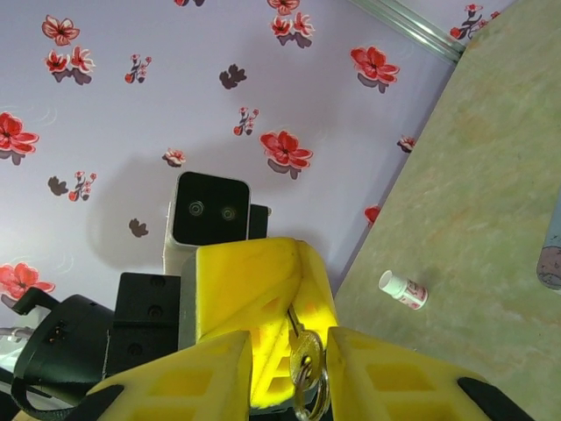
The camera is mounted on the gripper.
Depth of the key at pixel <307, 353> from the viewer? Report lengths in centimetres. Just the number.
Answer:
9.1
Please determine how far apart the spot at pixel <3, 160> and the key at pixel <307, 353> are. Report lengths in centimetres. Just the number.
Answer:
80.9
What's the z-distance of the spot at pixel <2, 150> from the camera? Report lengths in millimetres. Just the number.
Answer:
663
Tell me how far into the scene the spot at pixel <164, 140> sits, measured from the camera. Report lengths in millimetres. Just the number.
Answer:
702
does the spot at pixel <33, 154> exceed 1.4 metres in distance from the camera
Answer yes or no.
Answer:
no
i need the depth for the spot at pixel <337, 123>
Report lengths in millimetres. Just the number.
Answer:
742
